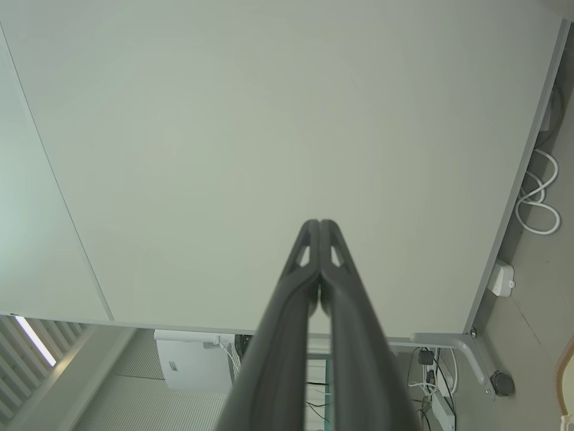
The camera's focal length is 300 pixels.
Prompt: What's the range from the camera to the spot at pixel <549, 24> (centimetres)? Tell me briefly.
Response: 48.1 centimeters from the camera.

Prompt: From where this photo was taken, how far away is the spot at pixel <427, 234> (centimetres)? Tell me briefly.
Response: The camera is 73.6 centimeters from the spot at pixel <427, 234>.

Prompt: How far is the spot at pixel <89, 103> from where the picture was taken (centimetres)? Tell me briefly.
Response: The camera is 69.6 centimeters from the spot at pixel <89, 103>.

Prompt: When you look at this photo, can you tell me which of the two, the spot at pixel <61, 47> or the spot at pixel <55, 410>, is positioned farther away from the camera that took it? Tell me briefly.
Response: The spot at pixel <55, 410> is deeper.

Prompt: Give the depth of the spot at pixel <235, 341> relative to the camera. Give it in centimetres. Tell me briefly.
Response: The spot at pixel <235, 341> sits about 105.7 centimeters away.

Prompt: Quick sanity check: the spot at pixel <498, 170> more than 130 centimeters out from the camera? (Y/N)
Response: N

